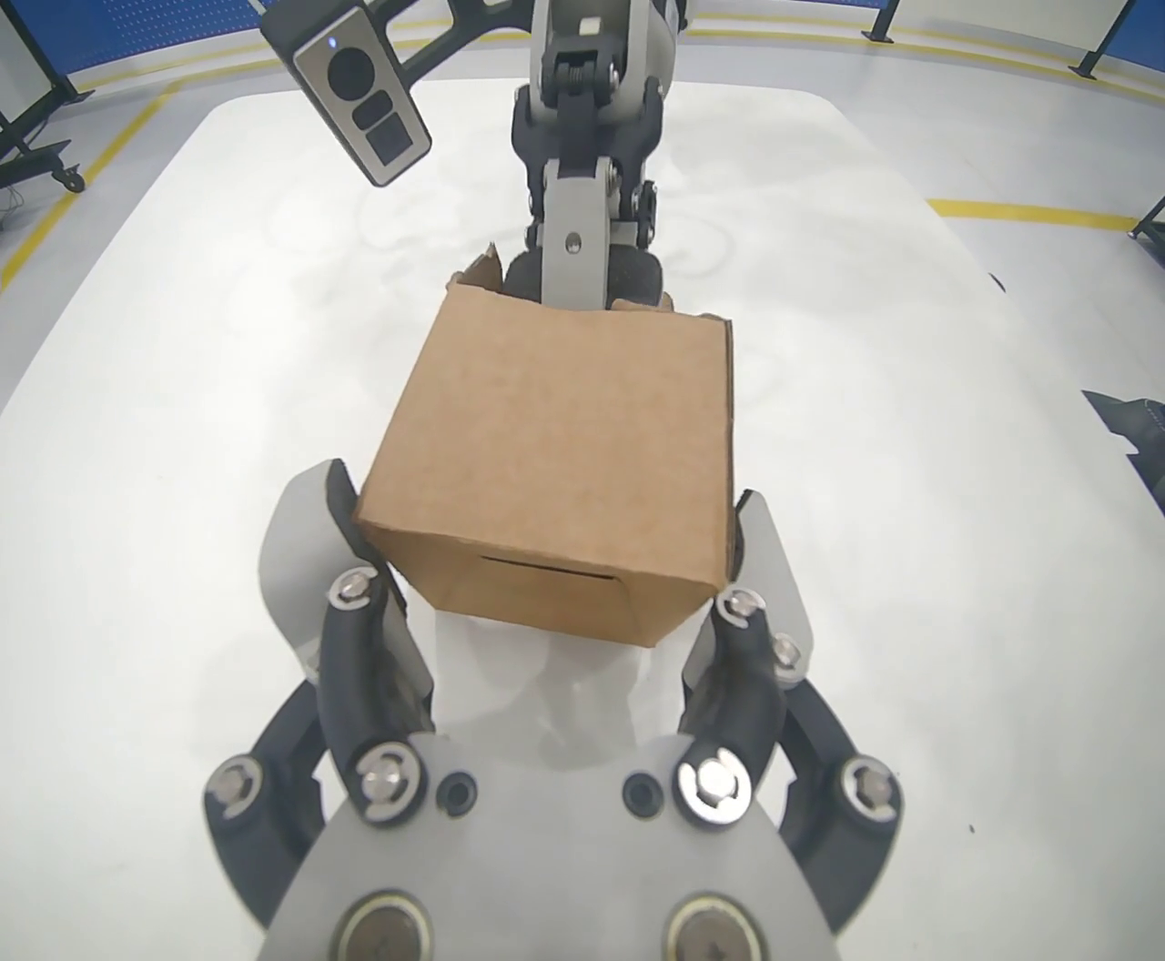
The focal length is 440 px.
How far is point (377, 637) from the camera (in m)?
0.078
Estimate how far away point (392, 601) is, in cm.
8.8
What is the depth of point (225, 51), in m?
2.034
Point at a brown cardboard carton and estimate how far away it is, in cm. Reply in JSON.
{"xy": [552, 471], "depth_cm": 9.4}
